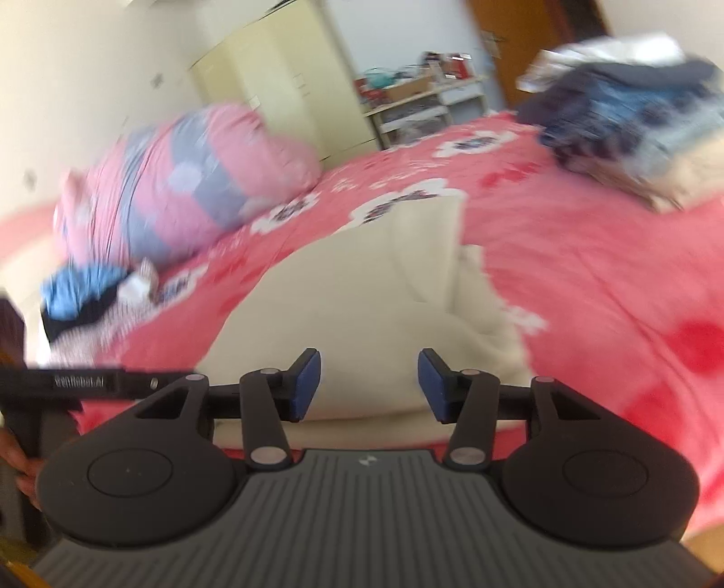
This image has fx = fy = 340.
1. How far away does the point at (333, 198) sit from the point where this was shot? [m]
~0.867 m
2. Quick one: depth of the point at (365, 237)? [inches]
~13.8 in
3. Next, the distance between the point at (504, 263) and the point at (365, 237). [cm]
~14.3 cm
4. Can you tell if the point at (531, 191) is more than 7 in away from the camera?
yes
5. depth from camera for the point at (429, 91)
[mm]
~1967 mm
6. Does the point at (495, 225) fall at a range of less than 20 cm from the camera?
no
